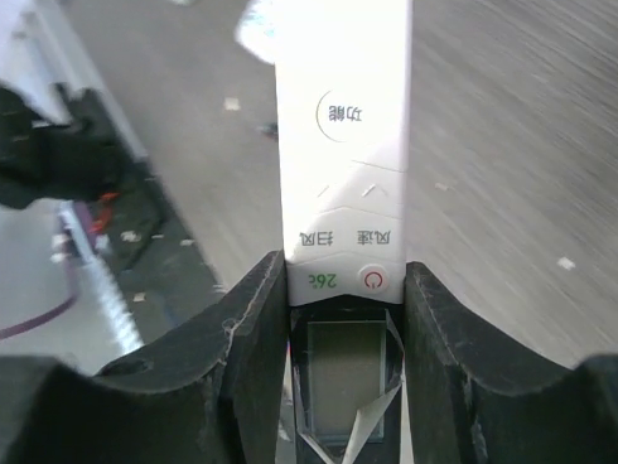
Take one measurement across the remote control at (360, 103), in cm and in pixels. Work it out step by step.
Real size ≈ 2.7 cm
Edge pixels: (278, 103), (408, 103)
Apparent size = 408 − 278 = 130 px
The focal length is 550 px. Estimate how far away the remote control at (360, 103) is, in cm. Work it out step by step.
Depth = focal length × real size ÷ apparent size = 550 × 2.7 ÷ 130 = 11.4 cm
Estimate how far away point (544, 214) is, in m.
0.275
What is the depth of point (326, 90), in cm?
11.4
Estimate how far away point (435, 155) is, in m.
0.315
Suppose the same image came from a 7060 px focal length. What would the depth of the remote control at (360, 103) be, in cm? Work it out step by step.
Depth = focal length × real size ÷ apparent size = 7060 × 2.7 ÷ 130 = 146.6 cm
